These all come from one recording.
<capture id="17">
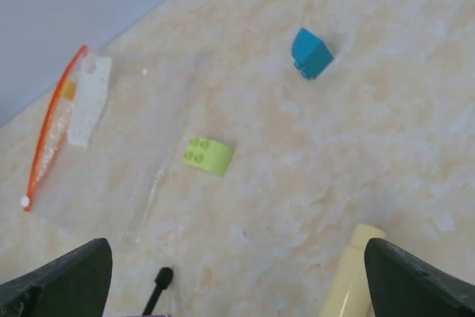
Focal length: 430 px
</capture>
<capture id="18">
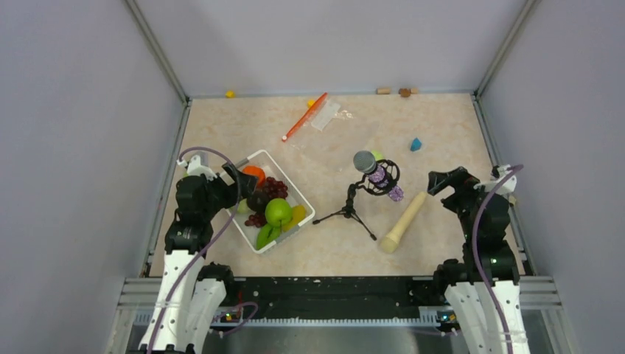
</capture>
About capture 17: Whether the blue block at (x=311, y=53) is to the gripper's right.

yes

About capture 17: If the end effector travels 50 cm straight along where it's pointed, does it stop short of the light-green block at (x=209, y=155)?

no

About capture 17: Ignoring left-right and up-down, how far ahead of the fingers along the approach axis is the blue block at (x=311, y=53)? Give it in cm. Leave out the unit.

27.7

